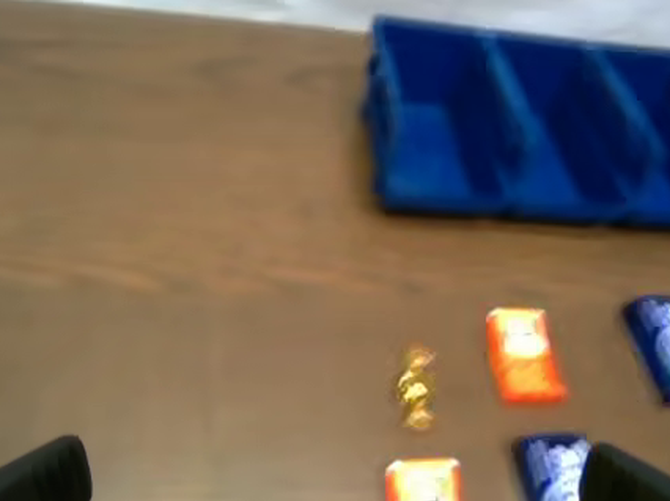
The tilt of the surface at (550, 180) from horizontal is 3 deg.
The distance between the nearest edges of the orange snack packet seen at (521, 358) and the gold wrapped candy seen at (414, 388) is 39 mm.
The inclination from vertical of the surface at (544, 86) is 6 deg.
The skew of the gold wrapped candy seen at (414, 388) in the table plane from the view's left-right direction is 82 deg.
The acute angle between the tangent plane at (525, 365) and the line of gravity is 88 deg.
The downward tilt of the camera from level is 49 deg.
